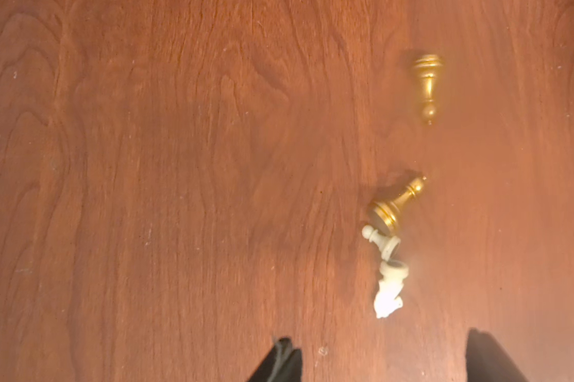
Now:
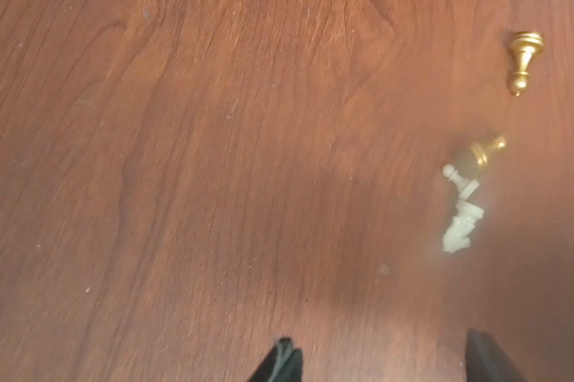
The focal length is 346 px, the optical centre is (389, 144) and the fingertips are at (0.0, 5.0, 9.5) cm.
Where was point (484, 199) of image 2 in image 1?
[412, 248]
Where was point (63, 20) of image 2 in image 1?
out of view
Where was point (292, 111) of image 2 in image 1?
[204, 217]
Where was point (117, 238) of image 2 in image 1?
out of view
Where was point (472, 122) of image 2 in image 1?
[388, 167]
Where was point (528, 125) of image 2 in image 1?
[450, 151]
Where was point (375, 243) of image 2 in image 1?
[309, 326]
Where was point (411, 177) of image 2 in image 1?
[333, 247]
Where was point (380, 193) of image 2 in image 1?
[304, 274]
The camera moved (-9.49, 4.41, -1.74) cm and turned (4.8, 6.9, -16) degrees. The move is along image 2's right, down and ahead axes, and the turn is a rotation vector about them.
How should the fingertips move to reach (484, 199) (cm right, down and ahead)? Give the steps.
Match in image 1: (412, 248)
Lens distortion: small
With the camera's turn undone = (412, 248) rotated by (-4.8, -6.9, 16) degrees = (336, 277)
Disparity in x = 336 - 484 = -148 px
Pixels from centre = 336 - 389 = -53 px
Depth = (focal length * move right - pixels from centre * move ahead) / disparity = (346 * (-9.49) - (-53) * (-1.74)) / (-148) = (-3283.54 - 92.22) / (-148) = -3375.76 / (-148) = 22.8 cm
Right of the camera ≈ 6.3 cm
Down from the camera ≈ 3.4 cm
Offset = (right, down, depth) - fingertips = (6.3, 3.4, 22.8) - (0.0, 5.0, 9.5) = (6.3, -1.6, 13.3) cm
Between the fingers? no
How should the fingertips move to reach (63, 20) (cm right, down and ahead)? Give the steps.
Match in image 1: out of view, so can't triangulate
Estimated depth ≈ 21.3 cm
Right of the camera ≈ -20.2 cm
Down from the camera ≈ -7.2 cm
Offset = (right, down, depth) - fingertips = (-20.2, -7.2, 21.3) - (0.0, 5.0, 9.5) = (-20.2, -12.2, 11.8) cm
Between the fingers? no
